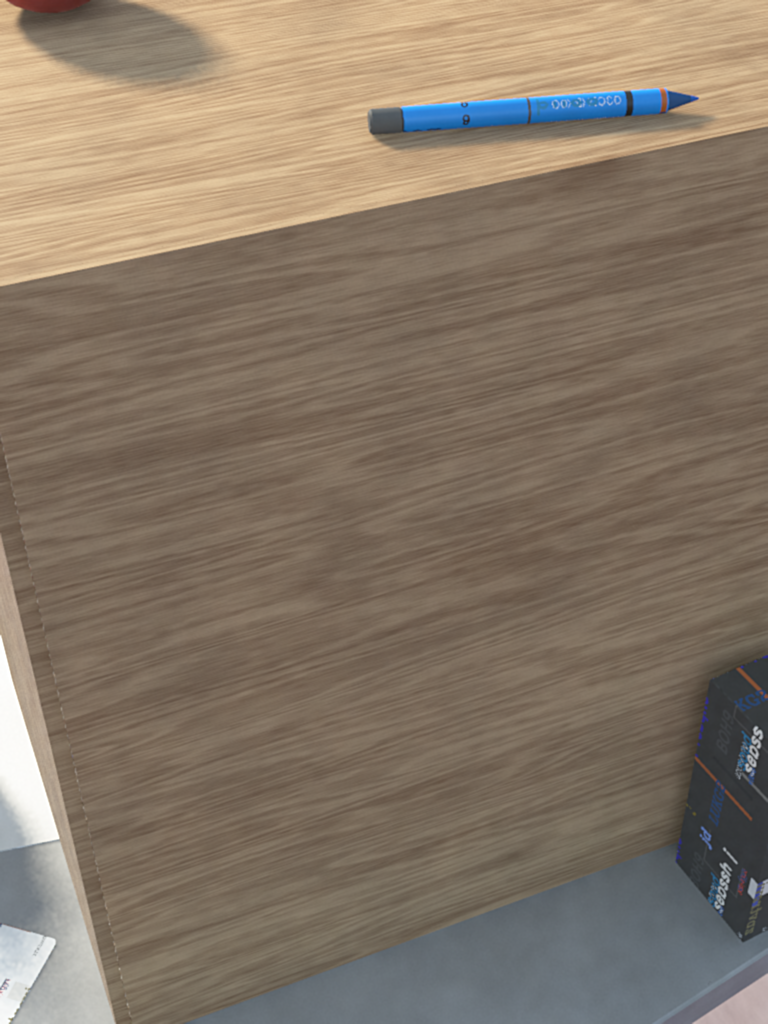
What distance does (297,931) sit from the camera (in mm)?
807

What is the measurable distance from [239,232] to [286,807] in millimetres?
325

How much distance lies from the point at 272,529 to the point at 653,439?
0.188 metres

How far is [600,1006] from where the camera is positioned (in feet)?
2.703

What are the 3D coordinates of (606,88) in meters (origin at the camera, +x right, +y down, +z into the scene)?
(0.095, -0.182, 0.626)

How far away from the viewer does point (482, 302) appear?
593mm

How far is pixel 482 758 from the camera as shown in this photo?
0.778m

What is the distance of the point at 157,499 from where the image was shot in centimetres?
58.9

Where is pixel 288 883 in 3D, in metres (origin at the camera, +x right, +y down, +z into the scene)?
(-0.051, 0.198, 0.777)

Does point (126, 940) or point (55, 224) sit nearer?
point (55, 224)

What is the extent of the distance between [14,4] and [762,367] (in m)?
0.390

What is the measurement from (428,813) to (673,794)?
0.565 ft

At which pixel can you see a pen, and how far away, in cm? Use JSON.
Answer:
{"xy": [524, 110], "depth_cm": 59.3}

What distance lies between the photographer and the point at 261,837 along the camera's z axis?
0.745m

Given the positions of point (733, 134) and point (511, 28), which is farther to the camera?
point (511, 28)

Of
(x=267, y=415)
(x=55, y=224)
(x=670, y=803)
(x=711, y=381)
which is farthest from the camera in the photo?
(x=670, y=803)

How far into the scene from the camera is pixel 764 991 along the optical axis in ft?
5.233

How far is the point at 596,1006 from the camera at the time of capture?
0.824 meters
